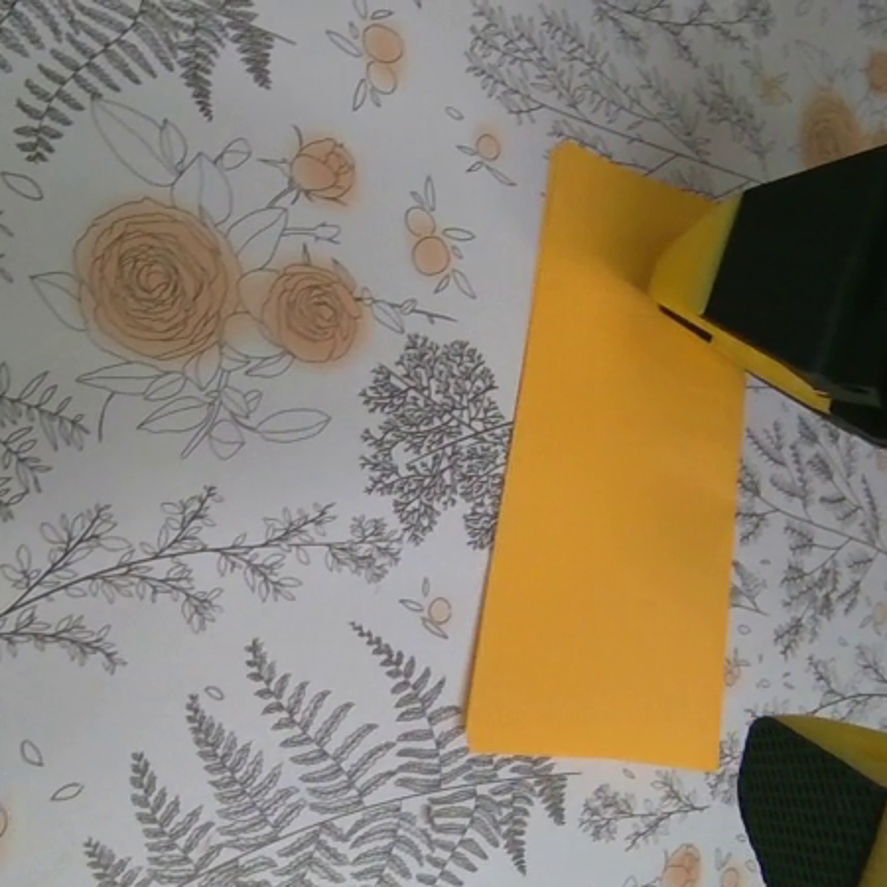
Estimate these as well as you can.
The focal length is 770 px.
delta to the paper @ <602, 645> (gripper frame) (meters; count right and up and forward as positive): +0.08, -0.09, +0.13
